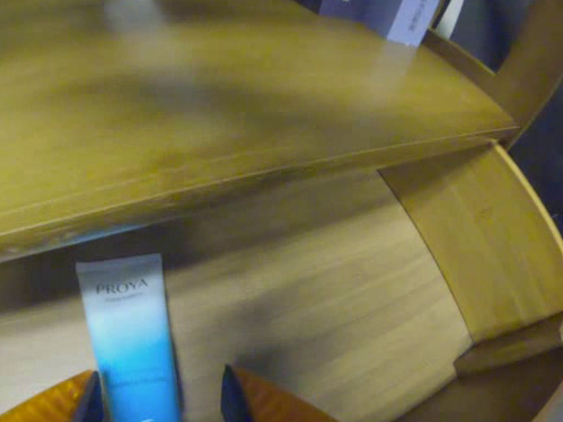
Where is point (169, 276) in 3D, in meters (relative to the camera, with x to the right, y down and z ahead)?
(-0.061, 0.042, 0.191)

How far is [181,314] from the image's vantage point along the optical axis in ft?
0.595

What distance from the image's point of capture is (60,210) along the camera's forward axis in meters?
0.081

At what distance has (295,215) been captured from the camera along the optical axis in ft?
0.789

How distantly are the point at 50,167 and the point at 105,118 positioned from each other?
0.028 meters

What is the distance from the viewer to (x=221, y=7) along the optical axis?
190 millimetres

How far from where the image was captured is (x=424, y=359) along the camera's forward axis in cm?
21.4

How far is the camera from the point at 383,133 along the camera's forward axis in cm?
14.0

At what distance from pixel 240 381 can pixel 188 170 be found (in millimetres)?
93

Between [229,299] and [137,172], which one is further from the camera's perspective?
[229,299]

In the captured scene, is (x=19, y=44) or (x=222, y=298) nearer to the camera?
(x=19, y=44)

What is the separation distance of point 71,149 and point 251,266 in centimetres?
13.8

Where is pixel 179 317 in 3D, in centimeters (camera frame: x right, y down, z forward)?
(-5.2, 6.6, 18.0)

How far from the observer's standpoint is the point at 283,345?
19.1 cm

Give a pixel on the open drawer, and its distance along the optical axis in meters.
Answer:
[334, 292], 0.218 meters

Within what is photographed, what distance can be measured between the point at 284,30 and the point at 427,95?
8.7 cm

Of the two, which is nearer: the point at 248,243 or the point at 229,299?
the point at 229,299

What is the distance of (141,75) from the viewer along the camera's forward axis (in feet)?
0.407
